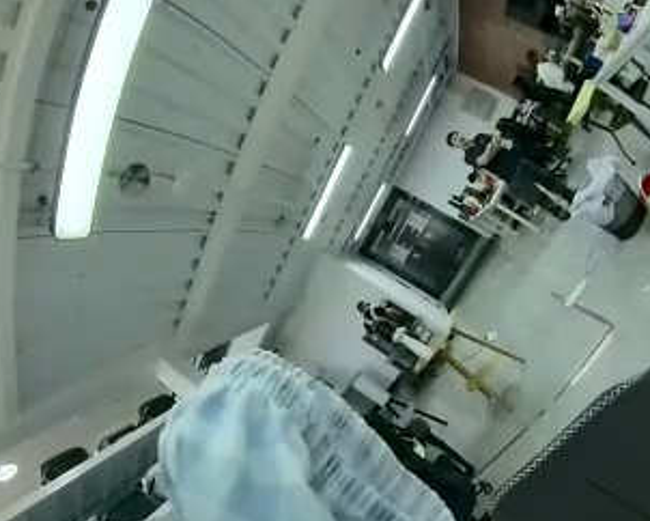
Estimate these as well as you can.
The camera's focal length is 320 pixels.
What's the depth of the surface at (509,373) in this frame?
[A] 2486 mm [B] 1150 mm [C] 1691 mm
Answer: [A]
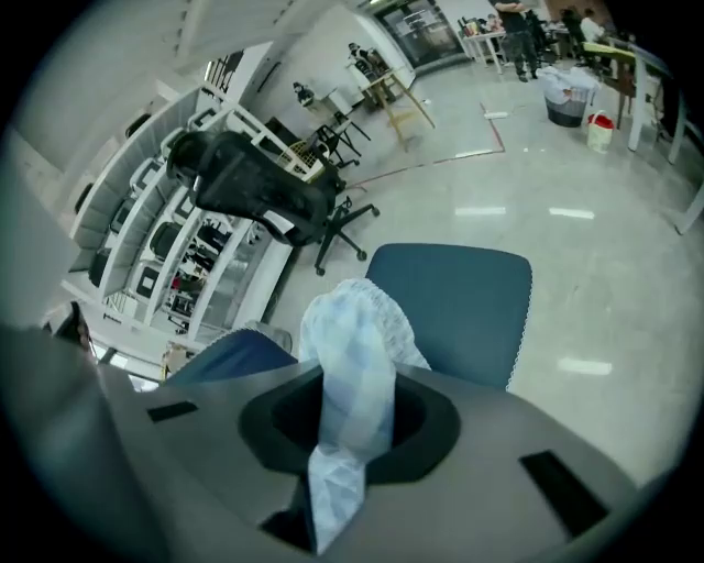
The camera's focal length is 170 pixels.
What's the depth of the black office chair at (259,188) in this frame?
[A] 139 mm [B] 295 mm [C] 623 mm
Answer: [C]
